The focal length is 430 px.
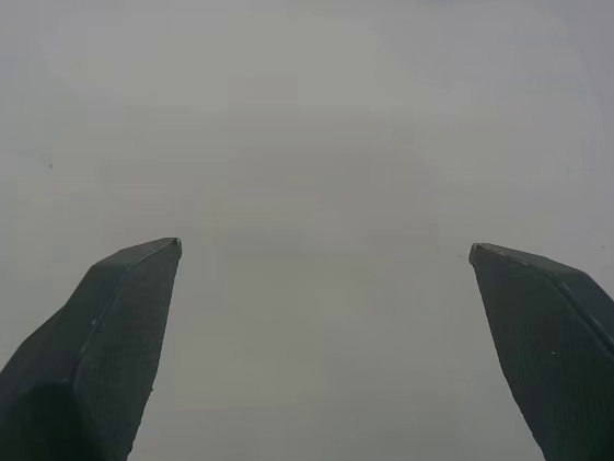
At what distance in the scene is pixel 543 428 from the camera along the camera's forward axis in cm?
7.2

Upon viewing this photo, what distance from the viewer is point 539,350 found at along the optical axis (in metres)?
0.075

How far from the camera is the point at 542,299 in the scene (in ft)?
0.242

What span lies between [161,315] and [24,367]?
0.031m

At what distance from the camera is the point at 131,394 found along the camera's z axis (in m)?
0.069

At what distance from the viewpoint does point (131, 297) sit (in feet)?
0.234

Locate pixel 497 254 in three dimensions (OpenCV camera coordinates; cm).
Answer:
(4.0, 0.5, 9.1)

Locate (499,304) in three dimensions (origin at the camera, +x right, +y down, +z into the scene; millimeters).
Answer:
(39, 15, 89)

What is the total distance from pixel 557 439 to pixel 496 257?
3.6cm

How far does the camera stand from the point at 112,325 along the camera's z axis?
0.210 feet

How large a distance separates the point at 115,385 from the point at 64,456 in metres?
0.011

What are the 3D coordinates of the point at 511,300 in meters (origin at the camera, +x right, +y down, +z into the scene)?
(0.039, 0.014, 0.084)

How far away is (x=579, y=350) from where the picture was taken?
0.065 metres

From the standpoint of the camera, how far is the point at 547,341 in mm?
72

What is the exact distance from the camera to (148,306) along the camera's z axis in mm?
79
